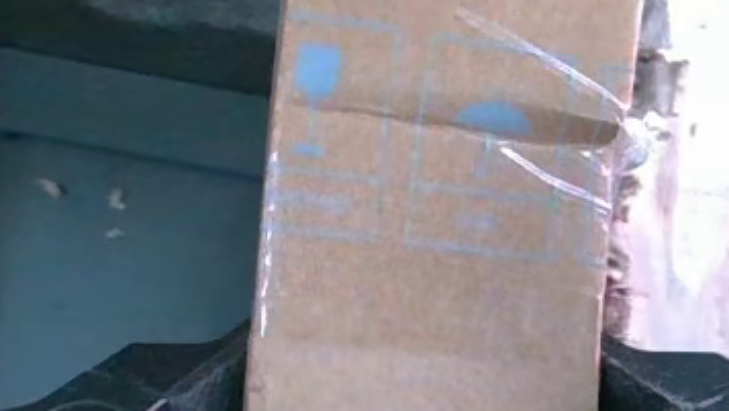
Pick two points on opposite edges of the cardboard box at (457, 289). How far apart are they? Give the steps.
True size ≈ 4.9 cm
Endpoints: (260, 270), (599, 303)
Apparent size = sqrt((599 - 260)^2 + (303 - 270)^2) = 341 px
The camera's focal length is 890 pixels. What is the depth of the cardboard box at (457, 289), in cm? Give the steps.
Depth = focal length * true size / apparent size = 890 * 4.9 / 341 = 12.8 cm
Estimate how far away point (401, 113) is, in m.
0.126
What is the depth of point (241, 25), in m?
0.381
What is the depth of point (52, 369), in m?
0.441
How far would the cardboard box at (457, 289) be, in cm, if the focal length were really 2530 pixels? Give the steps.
Depth = focal length * true size / apparent size = 2530 * 4.9 / 341 = 36.4 cm
